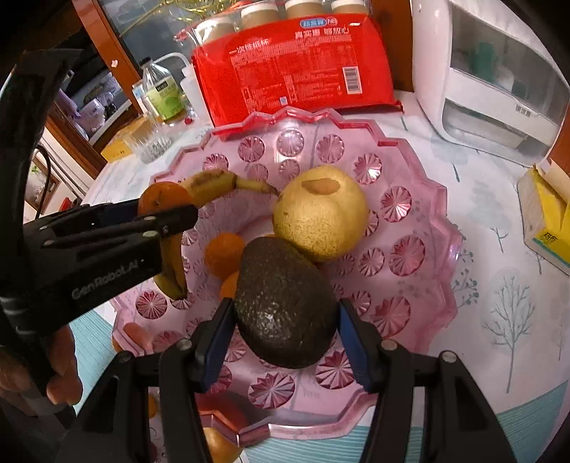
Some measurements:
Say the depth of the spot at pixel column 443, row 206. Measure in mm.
114 millimetres
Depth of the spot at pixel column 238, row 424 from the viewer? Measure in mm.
85 millimetres
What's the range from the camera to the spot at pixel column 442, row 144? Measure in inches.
8.7 inches
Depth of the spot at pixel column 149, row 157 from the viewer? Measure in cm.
35.1 centimetres
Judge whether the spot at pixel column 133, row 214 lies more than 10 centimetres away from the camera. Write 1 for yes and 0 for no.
1
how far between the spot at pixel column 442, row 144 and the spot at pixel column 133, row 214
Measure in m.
0.367 metres
